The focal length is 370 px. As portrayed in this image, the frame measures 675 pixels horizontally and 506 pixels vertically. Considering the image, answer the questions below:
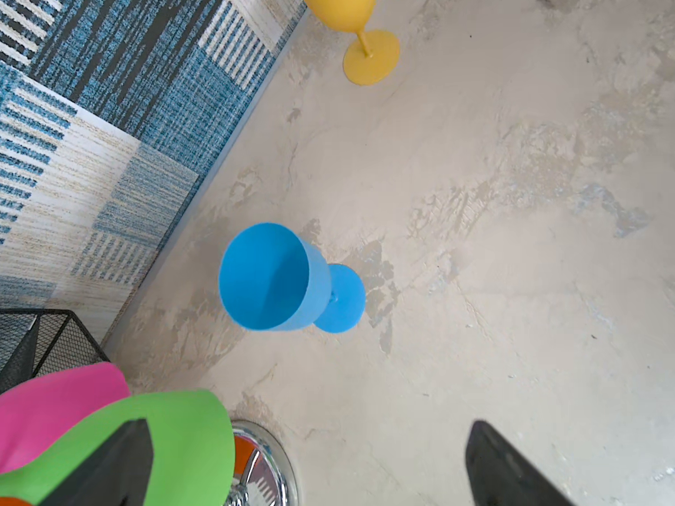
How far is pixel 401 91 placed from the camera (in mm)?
463

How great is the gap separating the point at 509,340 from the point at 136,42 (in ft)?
1.652

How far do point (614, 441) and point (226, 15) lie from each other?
1.957 ft

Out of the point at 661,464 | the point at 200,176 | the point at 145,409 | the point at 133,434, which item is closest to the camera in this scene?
the point at 133,434

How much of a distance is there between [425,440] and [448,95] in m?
0.353

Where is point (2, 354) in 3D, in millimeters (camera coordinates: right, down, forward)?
(-428, 122, 447)

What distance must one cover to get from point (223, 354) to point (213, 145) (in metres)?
0.294

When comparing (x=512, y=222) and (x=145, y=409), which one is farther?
(x=512, y=222)

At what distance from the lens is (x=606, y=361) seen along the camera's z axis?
35.3 cm

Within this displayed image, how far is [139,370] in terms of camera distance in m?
0.532

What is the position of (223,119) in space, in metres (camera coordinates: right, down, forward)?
(-0.178, -0.193, 0.553)

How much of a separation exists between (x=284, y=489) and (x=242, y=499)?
51 mm

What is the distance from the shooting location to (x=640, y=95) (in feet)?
1.237

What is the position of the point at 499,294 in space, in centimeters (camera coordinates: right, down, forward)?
(15.7, 3.7, 38.8)

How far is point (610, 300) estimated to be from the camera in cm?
35.9

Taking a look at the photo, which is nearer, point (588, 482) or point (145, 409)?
point (145, 409)

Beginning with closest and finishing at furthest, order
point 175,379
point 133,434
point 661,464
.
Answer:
1. point 133,434
2. point 661,464
3. point 175,379

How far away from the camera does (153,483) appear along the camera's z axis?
0.215 meters

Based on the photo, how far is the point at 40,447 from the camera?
0.815 ft

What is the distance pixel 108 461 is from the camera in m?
0.075

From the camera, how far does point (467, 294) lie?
398 mm

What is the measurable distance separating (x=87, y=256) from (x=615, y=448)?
61.4 cm

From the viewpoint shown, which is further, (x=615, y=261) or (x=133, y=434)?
(x=615, y=261)
